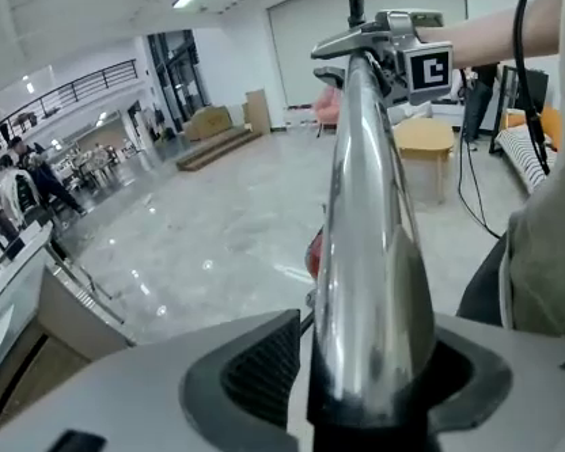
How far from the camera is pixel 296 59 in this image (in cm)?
311.5

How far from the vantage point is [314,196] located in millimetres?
1883

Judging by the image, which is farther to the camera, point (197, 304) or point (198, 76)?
point (198, 76)

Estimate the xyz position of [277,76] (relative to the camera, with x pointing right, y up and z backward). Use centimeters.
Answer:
(-24.8, 291.3, -355.2)

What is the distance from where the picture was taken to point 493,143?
141.3cm

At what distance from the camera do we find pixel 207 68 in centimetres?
446.1

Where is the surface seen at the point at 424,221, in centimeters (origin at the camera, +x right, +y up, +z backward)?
(96.0, 1.8, -117.7)

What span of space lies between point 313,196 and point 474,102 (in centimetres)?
236.1

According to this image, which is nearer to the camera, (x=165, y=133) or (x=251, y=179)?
(x=251, y=179)

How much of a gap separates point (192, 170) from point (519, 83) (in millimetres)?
4933

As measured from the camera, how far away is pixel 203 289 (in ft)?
4.564

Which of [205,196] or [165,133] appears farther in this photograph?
[165,133]

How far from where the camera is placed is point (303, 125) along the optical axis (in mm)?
3803

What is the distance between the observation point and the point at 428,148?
110.6cm

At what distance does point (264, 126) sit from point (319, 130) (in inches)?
63.84

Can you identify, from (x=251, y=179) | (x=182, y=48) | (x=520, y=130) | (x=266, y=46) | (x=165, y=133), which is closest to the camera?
(x=520, y=130)

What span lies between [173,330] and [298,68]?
414.1 cm

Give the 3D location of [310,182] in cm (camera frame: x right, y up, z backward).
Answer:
(27.9, 45.4, -210.5)

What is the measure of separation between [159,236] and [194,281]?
3.243ft

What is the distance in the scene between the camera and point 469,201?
45.02 inches

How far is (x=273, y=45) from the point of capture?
317.8cm

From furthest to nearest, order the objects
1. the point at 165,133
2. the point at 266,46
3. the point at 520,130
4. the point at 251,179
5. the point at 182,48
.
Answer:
1. the point at 165,133
2. the point at 182,48
3. the point at 266,46
4. the point at 251,179
5. the point at 520,130

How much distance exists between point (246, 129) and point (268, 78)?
1321 millimetres
